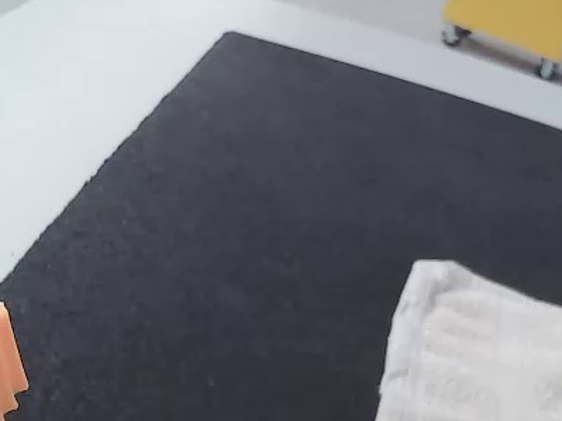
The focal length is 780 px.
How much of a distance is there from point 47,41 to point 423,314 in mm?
481

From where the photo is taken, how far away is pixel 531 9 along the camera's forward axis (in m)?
3.690

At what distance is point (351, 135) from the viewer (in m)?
0.691

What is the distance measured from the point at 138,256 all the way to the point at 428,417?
0.642ft

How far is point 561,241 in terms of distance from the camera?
1.985 feet

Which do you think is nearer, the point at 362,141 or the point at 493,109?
the point at 362,141

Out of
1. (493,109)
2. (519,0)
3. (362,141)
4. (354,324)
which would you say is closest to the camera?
(354,324)

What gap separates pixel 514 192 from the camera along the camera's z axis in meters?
0.669

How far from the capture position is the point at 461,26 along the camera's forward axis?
385.4cm

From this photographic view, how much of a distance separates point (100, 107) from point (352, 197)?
223mm

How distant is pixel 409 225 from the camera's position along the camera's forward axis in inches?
22.45

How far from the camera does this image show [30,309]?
39.9 cm

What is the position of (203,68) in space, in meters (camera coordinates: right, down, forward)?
(-0.077, -0.140, 0.759)

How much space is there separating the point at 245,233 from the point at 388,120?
0.286 metres

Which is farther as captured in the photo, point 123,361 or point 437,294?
point 437,294

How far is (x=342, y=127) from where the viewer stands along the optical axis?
70.3 centimetres

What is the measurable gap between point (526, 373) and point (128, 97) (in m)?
0.407

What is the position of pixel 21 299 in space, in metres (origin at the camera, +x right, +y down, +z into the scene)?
(-0.143, 0.049, 0.403)

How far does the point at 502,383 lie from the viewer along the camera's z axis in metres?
0.428

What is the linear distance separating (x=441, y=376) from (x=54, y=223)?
0.254 metres

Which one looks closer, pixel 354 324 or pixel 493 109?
pixel 354 324

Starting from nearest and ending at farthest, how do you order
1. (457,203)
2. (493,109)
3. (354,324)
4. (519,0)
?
1. (354,324)
2. (457,203)
3. (493,109)
4. (519,0)

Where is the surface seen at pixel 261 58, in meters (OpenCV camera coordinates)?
(-0.022, -0.163, 0.825)
